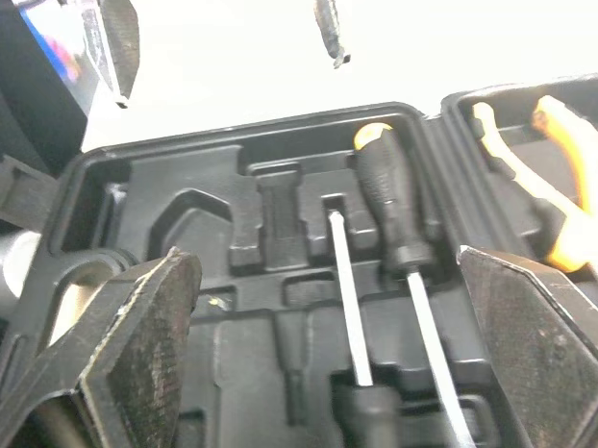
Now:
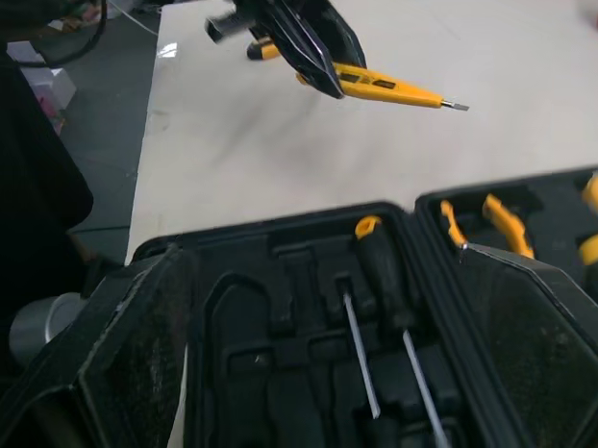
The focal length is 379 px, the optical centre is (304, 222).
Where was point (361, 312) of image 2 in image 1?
[356, 245]
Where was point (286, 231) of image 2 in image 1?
[264, 140]
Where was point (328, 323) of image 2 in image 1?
[309, 257]
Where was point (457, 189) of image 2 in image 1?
[500, 85]
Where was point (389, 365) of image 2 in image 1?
[388, 315]
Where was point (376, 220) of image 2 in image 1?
[384, 126]
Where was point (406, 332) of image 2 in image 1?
[416, 271]
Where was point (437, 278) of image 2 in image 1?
[465, 200]
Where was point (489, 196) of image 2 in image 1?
[546, 97]
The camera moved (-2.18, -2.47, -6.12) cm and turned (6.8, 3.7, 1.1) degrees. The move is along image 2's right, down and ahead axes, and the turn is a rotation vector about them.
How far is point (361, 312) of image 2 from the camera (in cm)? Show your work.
In image 1: (356, 245)
Lens distortion: small
Corrected for the turn = (356, 245) rotated by (-6.8, -3.7, -1.1) degrees = (333, 290)
Shift in x = 333 - 361 = -28 px
Pixels from centre = 333 - 304 = 29 px
Depth = (focal length * move right - pixels from centre * move ahead) / shift = (379 * (-2.18) - 29 * (-6.12)) / (-28) = (-826.22 - (-177.48)) / (-28) = -648.74 / (-28) = 23.2 cm
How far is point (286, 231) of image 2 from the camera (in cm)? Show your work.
In image 1: (264, 140)
Lens distortion: small
Corrected for the turn = (264, 140) rotated by (-6.8, -3.7, -1.1) degrees = (239, 187)
Shift in x = 239 - 286 = -47 px
Pixels from centre = 239 - 304 = -65 px
Depth = (focal length * move right - pixels from centre * move ahead) / shift = (379 * (-2.18) - (-65) * (-6.12)) / (-47) = (-826.22 - 397.8) / (-47) = -1224.02 / (-47) = 26.0 cm
